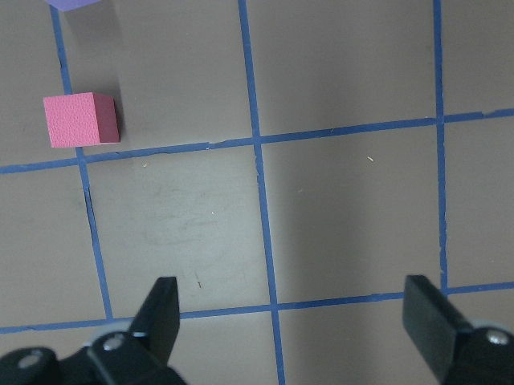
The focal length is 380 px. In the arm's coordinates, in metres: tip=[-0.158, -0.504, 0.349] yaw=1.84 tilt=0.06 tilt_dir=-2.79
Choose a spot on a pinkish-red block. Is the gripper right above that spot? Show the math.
Pinkish-red block: at (81, 119)
Where the gripper would land: (279, 181)
Offset right in the image ≈ -0.234 m
Offset up in the image ≈ 0.085 m
Image right, in the arm's axes = (cos(yaw), sin(yaw)) = (cos(1.84), sin(1.84)) = (-0.266, 0.964)
Image up, in the arm's axes = (-sin(yaw), cos(yaw)) = (-0.964, -0.266)
Move = offset right × image right + offset up × image up = -0.234 × (-0.266, 0.964) + 0.085 × (-0.964, -0.266) = (-0.020, -0.248) m
Target = tip + move = (-0.158, -0.504) + (-0.020, -0.248) = (-0.178, -0.752) m
Distance to move = √((-0.020)² + (-0.248)²) = 0.249 m
Lined up (within 0.02 m)? 0.249 ≥ 0.02, so no
